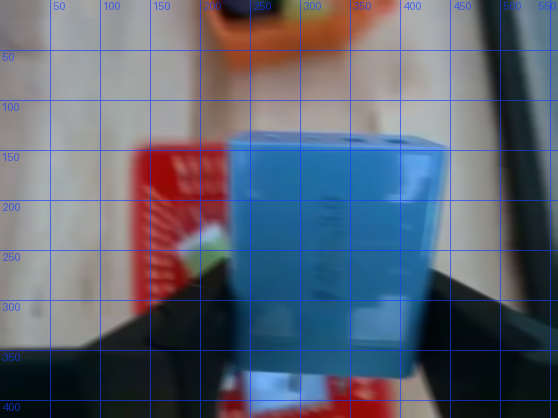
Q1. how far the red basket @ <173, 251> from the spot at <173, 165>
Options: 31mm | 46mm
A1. 46mm

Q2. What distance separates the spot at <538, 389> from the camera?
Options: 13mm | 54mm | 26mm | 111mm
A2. 54mm

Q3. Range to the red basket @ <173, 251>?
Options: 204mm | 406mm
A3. 204mm

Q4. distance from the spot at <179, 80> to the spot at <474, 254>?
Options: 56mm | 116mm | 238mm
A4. 238mm

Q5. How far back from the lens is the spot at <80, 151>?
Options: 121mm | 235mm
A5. 235mm

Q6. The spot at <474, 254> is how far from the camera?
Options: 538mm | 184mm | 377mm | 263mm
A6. 263mm

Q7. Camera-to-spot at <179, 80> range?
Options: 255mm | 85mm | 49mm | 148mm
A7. 255mm

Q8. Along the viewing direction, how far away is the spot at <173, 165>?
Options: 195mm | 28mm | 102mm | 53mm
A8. 195mm

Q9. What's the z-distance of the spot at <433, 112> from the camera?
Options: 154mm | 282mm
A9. 282mm

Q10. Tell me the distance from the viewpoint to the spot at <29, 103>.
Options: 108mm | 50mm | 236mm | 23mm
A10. 236mm

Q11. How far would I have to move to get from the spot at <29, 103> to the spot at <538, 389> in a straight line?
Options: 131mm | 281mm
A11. 281mm

